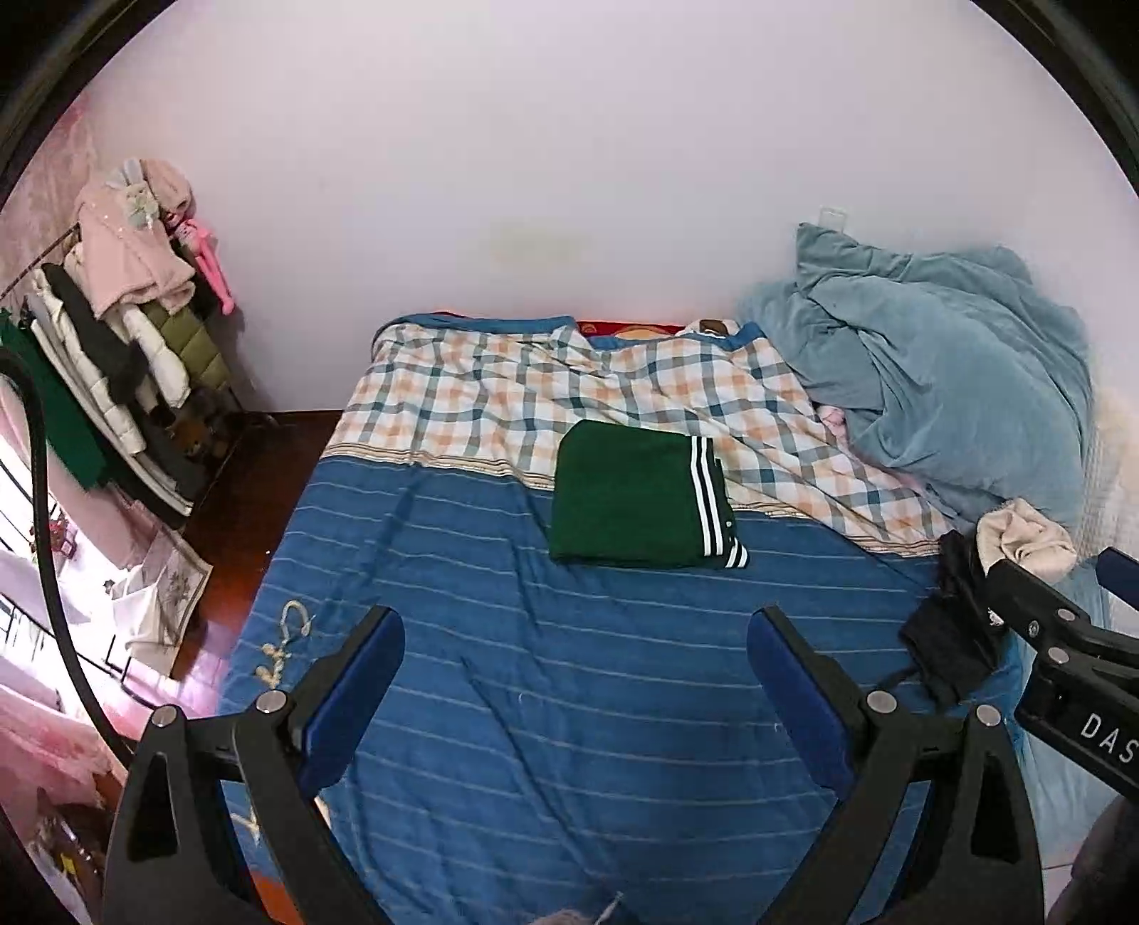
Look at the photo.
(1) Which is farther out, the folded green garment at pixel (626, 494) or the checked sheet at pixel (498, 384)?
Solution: the checked sheet
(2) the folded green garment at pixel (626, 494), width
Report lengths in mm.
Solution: 313 mm
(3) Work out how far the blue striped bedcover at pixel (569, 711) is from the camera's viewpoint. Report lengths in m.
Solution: 0.581 m
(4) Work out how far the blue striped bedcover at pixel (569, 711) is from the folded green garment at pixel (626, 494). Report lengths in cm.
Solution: 38.0 cm
